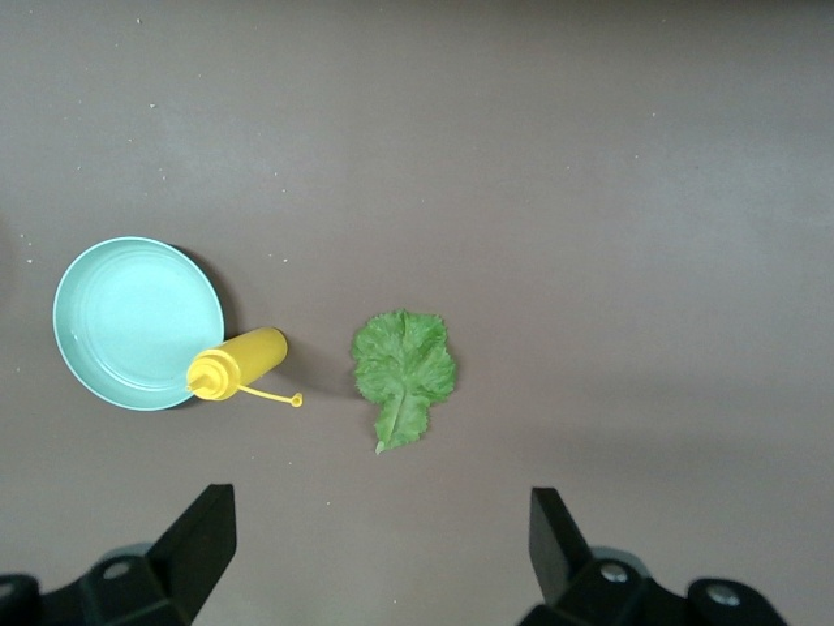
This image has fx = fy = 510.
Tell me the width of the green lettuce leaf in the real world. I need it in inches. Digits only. 4.4
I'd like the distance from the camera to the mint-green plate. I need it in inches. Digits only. 23.0
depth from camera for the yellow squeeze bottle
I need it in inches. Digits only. 17.3
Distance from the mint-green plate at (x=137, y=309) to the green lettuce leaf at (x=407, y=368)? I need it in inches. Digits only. 12.7
